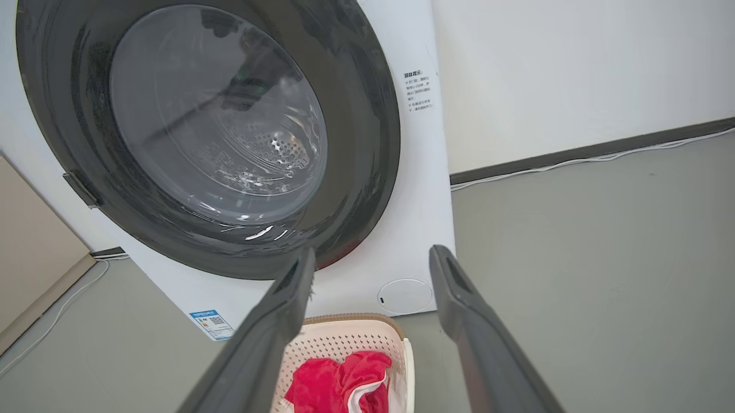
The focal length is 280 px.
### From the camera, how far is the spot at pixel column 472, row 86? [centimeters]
87.3

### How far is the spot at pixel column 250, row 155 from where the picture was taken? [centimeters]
47.0

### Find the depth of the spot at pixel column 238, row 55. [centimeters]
37.1

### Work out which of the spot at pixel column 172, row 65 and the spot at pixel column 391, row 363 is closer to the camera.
spot at pixel column 172, row 65

